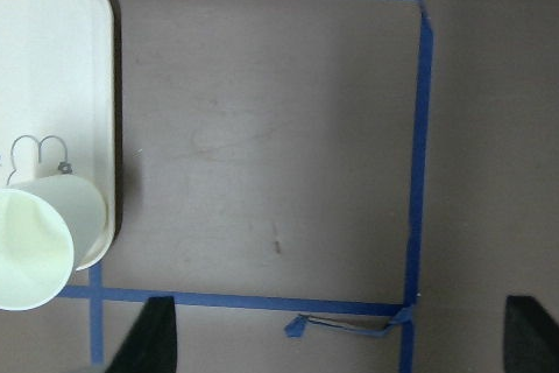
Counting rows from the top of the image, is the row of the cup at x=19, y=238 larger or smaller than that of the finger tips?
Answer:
smaller
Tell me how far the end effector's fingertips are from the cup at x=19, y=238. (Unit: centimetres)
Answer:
31.9 centimetres
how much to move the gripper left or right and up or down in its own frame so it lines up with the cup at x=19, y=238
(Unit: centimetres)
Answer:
22.0 centimetres to the left and 5.9 centimetres down
